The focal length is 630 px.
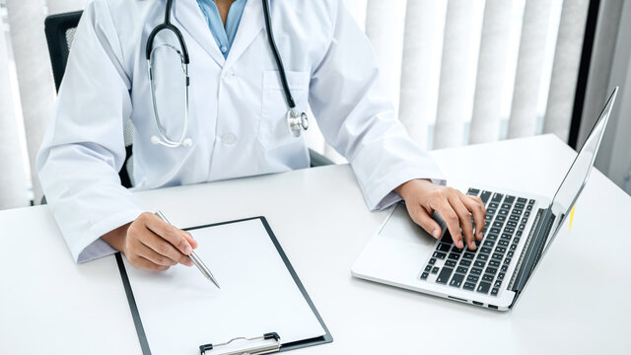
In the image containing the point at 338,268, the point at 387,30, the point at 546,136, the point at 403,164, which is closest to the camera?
the point at 338,268

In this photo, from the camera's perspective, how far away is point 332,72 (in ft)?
4.11

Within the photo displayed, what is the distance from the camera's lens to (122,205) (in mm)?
972

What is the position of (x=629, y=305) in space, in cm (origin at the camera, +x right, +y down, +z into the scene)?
(43, 18, 87)

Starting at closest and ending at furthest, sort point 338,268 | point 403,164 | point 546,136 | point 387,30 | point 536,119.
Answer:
point 338,268 → point 403,164 → point 546,136 → point 387,30 → point 536,119

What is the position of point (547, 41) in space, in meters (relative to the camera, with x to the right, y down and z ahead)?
(0.86, -0.50, 2.32)

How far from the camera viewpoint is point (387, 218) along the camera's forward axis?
41.4 inches

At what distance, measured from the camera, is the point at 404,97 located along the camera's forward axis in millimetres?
2053

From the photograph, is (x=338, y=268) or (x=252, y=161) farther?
(x=252, y=161)

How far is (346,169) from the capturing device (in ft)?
4.05

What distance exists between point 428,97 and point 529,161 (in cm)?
84

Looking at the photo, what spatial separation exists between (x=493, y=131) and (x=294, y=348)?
161 centimetres

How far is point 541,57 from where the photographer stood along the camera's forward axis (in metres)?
2.14

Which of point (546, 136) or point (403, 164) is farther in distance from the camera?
point (546, 136)

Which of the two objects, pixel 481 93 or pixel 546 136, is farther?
pixel 481 93

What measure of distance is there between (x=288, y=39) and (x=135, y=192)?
0.40 meters

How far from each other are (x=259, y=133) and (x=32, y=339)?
568mm

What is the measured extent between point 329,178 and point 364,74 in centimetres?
23

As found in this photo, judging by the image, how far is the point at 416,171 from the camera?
3.65 feet

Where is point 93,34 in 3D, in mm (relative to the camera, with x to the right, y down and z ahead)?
(-374, -241, 1054)

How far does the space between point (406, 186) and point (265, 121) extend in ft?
0.99

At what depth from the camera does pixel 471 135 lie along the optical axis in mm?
2207

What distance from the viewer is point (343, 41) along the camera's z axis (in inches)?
49.1
